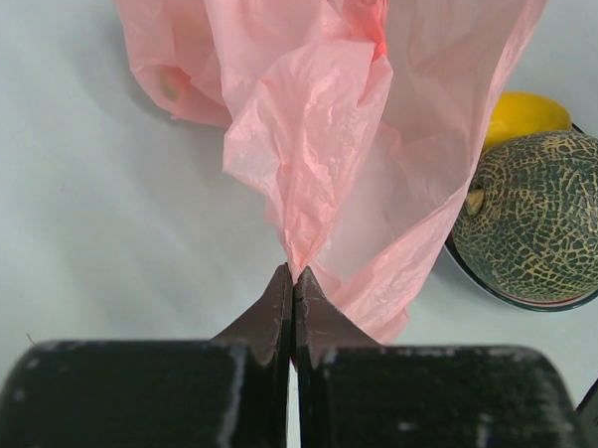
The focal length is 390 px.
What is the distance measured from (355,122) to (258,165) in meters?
0.040

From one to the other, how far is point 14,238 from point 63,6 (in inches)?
8.03

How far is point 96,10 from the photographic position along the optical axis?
1.101 ft

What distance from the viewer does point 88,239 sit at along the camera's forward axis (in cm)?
28.5

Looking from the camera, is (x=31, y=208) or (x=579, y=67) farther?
(x=579, y=67)

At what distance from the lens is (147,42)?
0.272 metres

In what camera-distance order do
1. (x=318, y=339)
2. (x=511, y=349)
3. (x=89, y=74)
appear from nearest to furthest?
(x=511, y=349)
(x=318, y=339)
(x=89, y=74)

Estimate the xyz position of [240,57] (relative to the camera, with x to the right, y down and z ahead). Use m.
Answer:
(-0.027, -0.076, 0.178)

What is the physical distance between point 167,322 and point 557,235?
0.263 metres

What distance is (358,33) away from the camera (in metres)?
0.170

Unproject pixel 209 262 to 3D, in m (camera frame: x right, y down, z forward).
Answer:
(-0.069, 0.030, 0.296)

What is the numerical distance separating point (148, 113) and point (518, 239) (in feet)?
0.951

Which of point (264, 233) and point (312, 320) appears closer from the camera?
point (312, 320)

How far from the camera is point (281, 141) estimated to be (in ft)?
0.462

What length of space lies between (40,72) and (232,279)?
0.230 meters

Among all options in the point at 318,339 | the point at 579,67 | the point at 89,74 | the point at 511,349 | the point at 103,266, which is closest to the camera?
the point at 511,349

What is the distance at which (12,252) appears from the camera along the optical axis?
27.4 cm

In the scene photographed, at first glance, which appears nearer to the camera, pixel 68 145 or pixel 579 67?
pixel 68 145

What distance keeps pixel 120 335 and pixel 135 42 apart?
20.8 cm

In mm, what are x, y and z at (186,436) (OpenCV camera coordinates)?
(-9, 17, 30)

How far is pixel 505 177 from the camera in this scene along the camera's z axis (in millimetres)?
252

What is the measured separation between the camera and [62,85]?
0.312 metres

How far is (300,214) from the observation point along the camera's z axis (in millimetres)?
137
